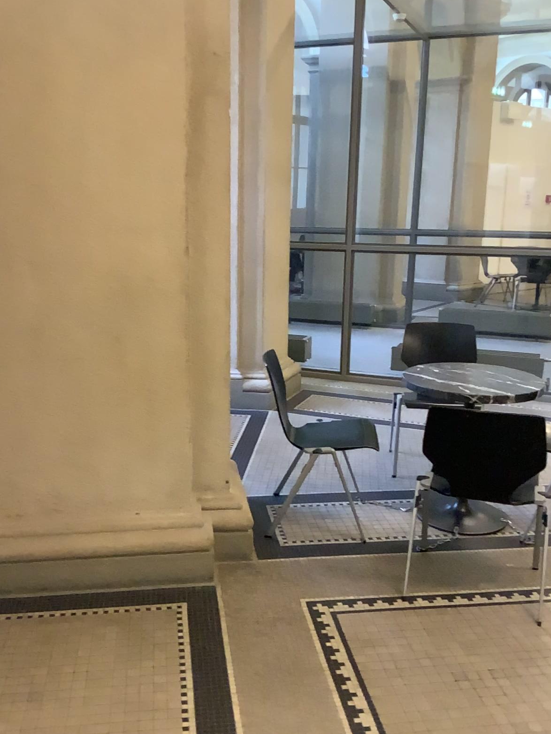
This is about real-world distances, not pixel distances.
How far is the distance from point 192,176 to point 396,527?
1894 mm

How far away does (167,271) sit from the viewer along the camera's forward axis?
9.37ft

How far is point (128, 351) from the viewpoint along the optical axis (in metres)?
2.91

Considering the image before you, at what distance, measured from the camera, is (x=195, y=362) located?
3103 mm

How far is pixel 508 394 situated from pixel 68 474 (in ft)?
6.39

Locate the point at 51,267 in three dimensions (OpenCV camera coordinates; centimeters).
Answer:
(-84, -37, 279)

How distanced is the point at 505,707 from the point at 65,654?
1457mm

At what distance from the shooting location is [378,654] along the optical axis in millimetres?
2607

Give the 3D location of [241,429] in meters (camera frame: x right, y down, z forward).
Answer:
(-0.22, 0.40, 4.84)

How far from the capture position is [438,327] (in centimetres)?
460

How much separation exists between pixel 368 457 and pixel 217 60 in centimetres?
244

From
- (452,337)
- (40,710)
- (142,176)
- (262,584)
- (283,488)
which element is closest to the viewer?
(40,710)

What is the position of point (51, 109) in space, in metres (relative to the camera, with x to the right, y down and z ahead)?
(-0.80, -0.92, 2.66)

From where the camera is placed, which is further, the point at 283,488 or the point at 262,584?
the point at 283,488

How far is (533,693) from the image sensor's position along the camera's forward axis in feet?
7.93

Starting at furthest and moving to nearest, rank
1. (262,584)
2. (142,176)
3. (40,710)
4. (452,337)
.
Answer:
(452,337) > (262,584) > (142,176) > (40,710)

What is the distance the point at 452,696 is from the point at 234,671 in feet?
2.32

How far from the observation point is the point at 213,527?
3.37m

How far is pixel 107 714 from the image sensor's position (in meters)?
2.27

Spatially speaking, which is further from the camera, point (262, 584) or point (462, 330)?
point (462, 330)

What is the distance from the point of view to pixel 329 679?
246cm

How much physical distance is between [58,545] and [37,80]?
1769mm
